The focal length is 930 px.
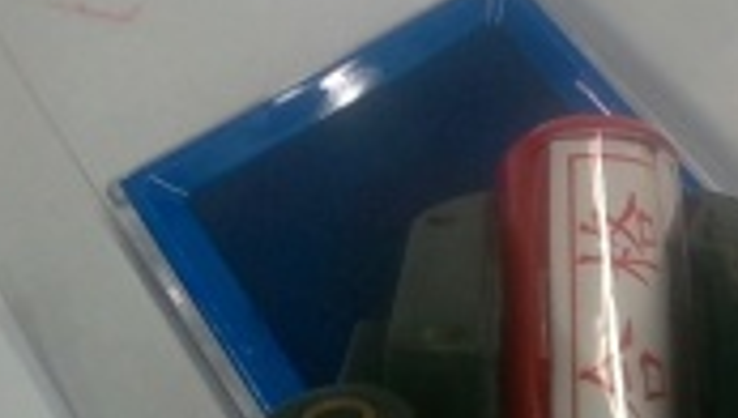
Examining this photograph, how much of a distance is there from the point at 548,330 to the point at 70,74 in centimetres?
14.0

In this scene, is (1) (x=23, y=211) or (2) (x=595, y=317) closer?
(2) (x=595, y=317)

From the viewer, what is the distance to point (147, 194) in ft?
0.54

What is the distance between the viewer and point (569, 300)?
0.09 meters

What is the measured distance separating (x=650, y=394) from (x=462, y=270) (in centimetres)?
2.1

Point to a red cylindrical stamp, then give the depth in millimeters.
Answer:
(590, 330), 87 millimeters

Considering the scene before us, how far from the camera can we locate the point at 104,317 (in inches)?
6.87

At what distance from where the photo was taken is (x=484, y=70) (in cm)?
17.2

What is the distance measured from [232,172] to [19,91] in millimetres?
58

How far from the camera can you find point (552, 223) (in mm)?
93

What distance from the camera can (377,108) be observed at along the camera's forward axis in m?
0.17

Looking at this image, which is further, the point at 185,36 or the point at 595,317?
the point at 185,36

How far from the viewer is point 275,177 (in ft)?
0.54

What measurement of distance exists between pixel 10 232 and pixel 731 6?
0.15 meters

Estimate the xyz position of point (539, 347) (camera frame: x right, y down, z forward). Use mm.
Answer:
(17, 13, 88)

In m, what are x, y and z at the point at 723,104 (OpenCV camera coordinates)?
(0.073, -0.022, 0.182)

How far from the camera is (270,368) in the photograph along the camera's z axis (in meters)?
0.15

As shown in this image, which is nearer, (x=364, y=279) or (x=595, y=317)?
(x=595, y=317)
